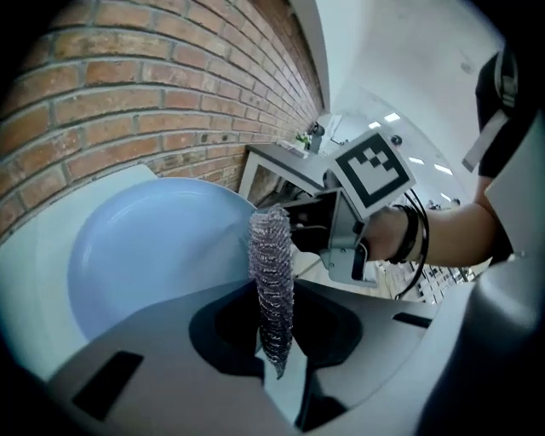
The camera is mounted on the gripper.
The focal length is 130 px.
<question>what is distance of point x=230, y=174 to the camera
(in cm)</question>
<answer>about 66.2 cm</answer>
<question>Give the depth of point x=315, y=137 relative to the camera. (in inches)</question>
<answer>about 65.4 in</answer>
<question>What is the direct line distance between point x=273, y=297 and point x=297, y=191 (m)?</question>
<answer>about 2.291 m</answer>
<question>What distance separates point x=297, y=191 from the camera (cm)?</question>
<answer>about 225.4 cm</answer>
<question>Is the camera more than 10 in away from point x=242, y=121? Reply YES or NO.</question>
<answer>YES</answer>
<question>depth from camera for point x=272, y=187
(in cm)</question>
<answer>about 165.7 cm</answer>
